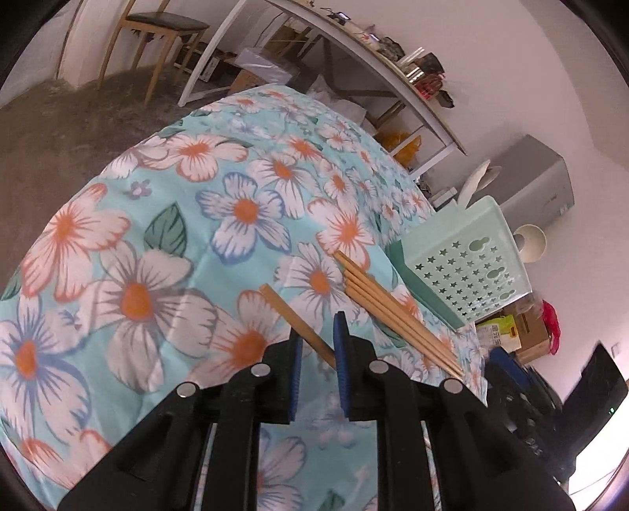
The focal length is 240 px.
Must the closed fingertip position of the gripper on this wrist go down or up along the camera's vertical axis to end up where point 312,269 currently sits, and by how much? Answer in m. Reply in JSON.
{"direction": "up", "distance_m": 0.032}

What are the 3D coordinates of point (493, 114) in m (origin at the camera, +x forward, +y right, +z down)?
(1.415, 1.630, -1.368)

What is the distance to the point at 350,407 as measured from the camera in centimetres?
6.8

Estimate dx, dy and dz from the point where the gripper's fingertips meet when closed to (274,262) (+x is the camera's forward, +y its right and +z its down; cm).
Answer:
(1.3, -2.3, -3.6)

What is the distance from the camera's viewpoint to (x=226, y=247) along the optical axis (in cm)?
12.6

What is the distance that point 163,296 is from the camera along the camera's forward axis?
0.306 feet

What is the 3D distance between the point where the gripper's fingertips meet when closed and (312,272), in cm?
4.1

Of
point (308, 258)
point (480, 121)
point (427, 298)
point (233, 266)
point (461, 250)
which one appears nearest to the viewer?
point (233, 266)

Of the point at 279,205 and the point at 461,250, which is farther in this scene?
the point at 461,250

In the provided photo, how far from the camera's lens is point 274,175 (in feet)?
0.558

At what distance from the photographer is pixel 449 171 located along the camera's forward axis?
1.934 m

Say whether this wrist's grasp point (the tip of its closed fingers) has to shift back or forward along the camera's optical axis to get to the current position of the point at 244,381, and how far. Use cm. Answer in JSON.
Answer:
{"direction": "back", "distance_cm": 6.0}

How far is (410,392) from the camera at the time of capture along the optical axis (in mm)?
65

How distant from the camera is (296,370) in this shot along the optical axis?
84mm

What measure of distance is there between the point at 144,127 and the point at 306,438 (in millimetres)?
1106

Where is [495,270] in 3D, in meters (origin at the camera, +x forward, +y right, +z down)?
(0.227, 0.213, 0.007)

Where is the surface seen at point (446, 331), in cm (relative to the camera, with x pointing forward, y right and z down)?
(29.0, 18.3, 9.2)

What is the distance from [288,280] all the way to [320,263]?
0.116 ft

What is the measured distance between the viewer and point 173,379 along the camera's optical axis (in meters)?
0.080

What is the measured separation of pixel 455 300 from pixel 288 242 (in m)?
0.240

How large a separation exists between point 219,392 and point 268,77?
48.09 inches

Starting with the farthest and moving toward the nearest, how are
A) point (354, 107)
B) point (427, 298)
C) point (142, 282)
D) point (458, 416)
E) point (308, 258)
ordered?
point (354, 107) → point (427, 298) → point (308, 258) → point (142, 282) → point (458, 416)

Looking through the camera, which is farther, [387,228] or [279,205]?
[387,228]

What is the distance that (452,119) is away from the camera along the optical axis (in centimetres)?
159.1

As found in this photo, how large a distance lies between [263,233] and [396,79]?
926 millimetres

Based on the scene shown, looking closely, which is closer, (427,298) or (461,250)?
(461,250)

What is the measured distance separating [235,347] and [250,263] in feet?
0.155
